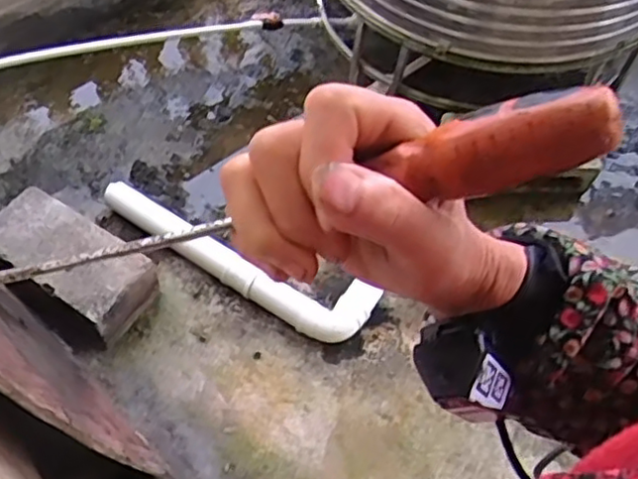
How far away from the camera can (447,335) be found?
332 mm

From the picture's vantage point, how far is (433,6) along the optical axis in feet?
5.075

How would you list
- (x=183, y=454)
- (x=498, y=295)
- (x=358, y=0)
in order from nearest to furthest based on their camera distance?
(x=498, y=295) → (x=183, y=454) → (x=358, y=0)

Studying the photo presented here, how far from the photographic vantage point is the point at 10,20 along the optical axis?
1932 millimetres

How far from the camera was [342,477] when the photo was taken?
139.8 centimetres

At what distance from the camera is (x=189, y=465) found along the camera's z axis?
1365mm

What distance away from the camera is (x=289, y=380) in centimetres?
146.7

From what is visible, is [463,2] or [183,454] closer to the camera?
[183,454]

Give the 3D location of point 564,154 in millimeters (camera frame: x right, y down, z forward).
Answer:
(78, -27, 222)

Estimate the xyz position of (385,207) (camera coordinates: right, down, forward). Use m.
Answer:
(0.022, -0.010, 0.226)

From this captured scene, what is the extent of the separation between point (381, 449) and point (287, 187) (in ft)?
4.210

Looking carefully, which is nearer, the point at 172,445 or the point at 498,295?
the point at 498,295

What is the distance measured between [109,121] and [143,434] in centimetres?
95.7

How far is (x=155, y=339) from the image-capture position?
1.497 metres

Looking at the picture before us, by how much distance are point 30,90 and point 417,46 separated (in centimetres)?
117.4

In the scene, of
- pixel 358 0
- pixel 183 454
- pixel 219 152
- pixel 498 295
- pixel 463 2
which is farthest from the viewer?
pixel 219 152

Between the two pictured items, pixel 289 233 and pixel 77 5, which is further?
pixel 77 5

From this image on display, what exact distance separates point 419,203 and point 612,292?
143 mm

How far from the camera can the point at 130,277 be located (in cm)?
147.7

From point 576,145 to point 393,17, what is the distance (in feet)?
4.890

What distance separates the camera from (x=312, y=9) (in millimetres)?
2014

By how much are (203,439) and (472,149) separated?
1.302 metres

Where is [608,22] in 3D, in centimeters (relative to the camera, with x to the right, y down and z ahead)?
(66.1, -49.7, 160.1)
